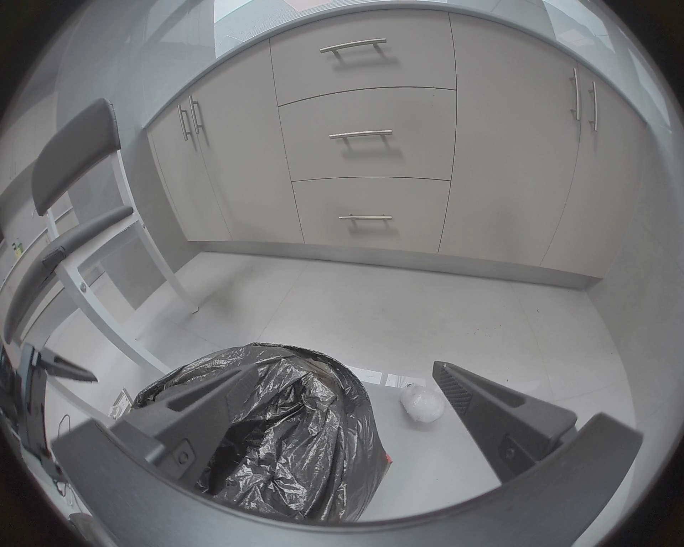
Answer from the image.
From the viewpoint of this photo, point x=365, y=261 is 28.0 inches away.
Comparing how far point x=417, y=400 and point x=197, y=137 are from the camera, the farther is point x=197, y=137.
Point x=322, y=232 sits 24.1 inches from the camera.
